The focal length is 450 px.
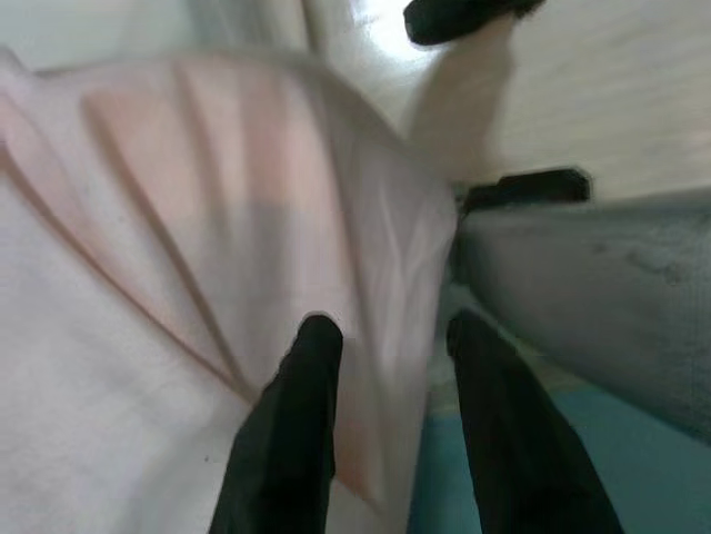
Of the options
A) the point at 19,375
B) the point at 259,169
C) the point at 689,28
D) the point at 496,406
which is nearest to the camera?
the point at 496,406

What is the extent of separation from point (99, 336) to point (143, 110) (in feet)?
0.203

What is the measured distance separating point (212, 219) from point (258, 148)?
3.0cm

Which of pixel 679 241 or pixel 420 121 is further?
pixel 420 121

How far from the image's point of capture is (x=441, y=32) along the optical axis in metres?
0.570

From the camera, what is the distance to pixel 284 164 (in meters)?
0.138

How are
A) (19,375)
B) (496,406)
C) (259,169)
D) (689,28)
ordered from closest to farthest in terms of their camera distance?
(496,406)
(19,375)
(259,169)
(689,28)

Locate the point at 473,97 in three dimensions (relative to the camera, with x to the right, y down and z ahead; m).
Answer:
(0.148, -0.219, 0.586)

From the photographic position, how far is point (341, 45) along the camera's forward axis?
592 millimetres

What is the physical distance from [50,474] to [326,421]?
6.8cm

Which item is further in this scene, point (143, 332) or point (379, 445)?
point (379, 445)

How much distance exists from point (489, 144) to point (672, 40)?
0.243 m

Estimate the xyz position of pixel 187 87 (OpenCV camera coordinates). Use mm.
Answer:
(-50, -53, 133)

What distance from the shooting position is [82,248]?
11.0cm

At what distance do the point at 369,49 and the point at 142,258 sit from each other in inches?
21.86

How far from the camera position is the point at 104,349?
10.3cm

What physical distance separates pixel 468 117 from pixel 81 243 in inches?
21.95

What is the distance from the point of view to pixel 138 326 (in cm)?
10.6

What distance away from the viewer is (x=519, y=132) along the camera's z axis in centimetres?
59.0

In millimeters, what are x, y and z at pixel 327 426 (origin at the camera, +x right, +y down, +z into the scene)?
(-5, 27, 76)

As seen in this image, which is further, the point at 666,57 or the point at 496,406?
the point at 666,57

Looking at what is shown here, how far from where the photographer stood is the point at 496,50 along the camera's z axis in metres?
0.568

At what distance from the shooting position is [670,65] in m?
0.558
